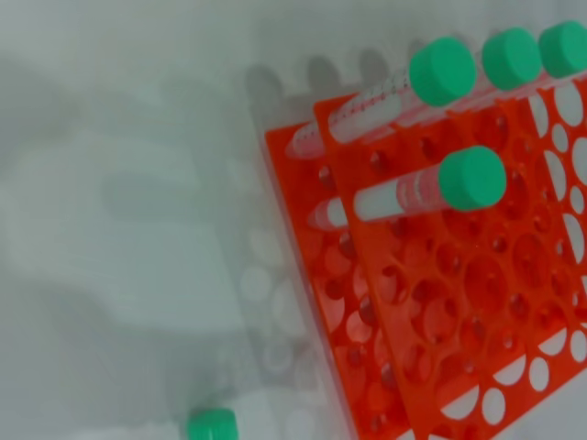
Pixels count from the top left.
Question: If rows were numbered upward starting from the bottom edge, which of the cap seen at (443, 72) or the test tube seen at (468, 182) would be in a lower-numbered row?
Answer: The test tube.

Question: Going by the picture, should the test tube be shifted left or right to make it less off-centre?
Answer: Left.

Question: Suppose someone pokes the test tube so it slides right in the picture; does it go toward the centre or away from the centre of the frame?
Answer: Away from the centre.

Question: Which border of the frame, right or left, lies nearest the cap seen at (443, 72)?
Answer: Right.

